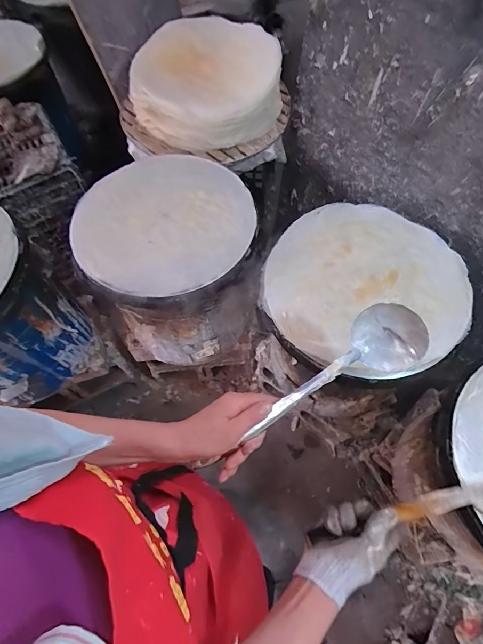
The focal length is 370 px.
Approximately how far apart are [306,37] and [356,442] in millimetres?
1381

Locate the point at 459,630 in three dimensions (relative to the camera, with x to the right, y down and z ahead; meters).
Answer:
(0.523, 0.741, 0.887)

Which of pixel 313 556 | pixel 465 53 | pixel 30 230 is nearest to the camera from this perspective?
pixel 313 556

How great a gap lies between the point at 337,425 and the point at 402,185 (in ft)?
2.645

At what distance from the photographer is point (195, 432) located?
1.399ft

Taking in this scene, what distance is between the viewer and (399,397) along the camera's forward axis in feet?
3.416

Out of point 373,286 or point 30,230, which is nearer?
point 373,286

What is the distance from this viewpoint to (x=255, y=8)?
6.974 ft

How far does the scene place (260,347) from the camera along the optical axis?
1124mm

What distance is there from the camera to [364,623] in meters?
1.302

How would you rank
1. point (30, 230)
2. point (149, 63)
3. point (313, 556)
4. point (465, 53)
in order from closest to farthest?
point (313, 556)
point (465, 53)
point (149, 63)
point (30, 230)

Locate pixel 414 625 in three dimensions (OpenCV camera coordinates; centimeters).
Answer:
(57.6, 101.0, 122.9)

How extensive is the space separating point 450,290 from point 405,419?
0.471 meters

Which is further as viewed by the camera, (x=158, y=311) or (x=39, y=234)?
(x=39, y=234)

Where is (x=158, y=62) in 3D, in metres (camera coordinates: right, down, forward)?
(-0.227, -0.707, 1.004)

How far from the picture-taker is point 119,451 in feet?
1.418

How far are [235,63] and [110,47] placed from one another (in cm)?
41.5

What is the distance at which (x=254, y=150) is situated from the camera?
3.314ft

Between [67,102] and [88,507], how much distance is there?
175.6cm

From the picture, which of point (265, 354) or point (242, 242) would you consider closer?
point (242, 242)

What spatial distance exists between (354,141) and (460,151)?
26.1cm

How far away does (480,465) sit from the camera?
573mm

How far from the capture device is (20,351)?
0.858 meters
